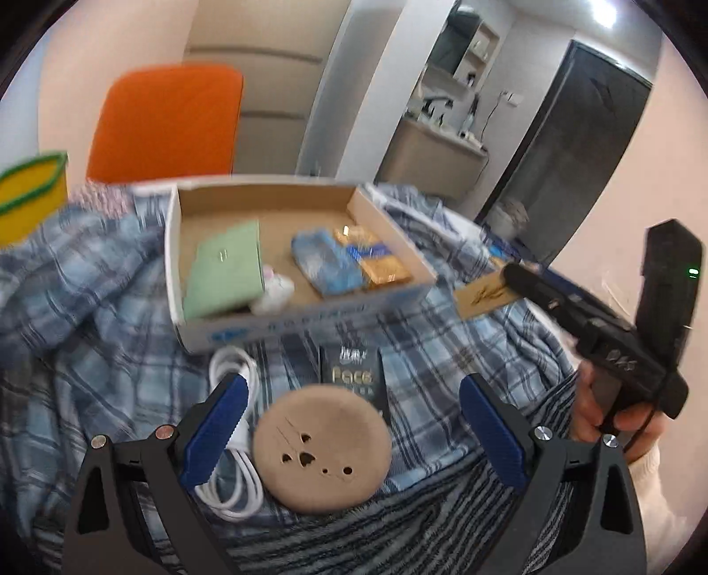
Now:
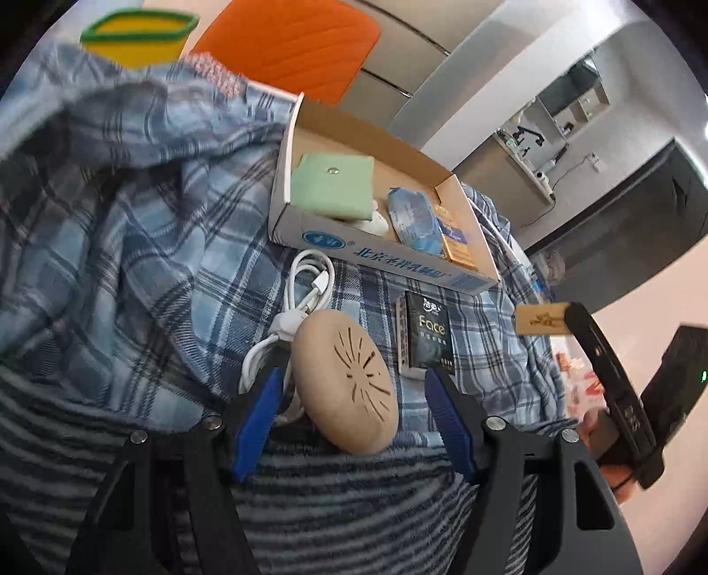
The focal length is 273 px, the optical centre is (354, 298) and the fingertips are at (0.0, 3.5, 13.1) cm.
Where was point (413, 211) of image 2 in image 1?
[319, 253]
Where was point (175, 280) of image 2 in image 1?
[118, 428]
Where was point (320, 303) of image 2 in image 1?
[249, 397]
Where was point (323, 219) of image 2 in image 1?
[220, 319]
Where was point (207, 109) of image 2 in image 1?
[98, 247]
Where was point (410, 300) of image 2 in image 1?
[325, 359]
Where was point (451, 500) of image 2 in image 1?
[441, 535]
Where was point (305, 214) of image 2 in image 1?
[202, 322]
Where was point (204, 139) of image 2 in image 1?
[100, 285]
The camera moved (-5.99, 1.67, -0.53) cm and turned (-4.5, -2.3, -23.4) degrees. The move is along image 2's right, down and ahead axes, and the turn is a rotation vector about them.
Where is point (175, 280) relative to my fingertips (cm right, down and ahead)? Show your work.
Match in image 1: (118, 428)
Lens distortion: too large to triangulate
Depth by eye ≈ 11.1 cm
Right of the camera ≈ -8.6 cm
Down from the camera ≈ -0.9 cm
Offset = (right, down, depth) − fingertips = (-8.6, -0.9, 11.1) − (0.0, 3.5, 13.1) = (-8.6, -4.4, -2.0) cm
Between the fingers? no
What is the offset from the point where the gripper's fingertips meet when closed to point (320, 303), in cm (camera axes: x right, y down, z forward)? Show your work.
Match in image 1: (249, 397)
Lens distortion: too large to triangulate
Depth by eye ≈ 17.1 cm
Right of the camera = (x − centre x) × depth / focal length = (320 − 354) × 17.1 / 273 = -2.1 cm
Down from the camera = (y − centre y) × depth / focal length = (303 − 298) × 17.1 / 273 = 0.3 cm
Offset = (right, down, depth) − fingertips = (-2.1, 0.3, 17.1) − (0.0, 3.5, 13.1) = (-2.1, -3.2, 4.0) cm
Between the fingers? no
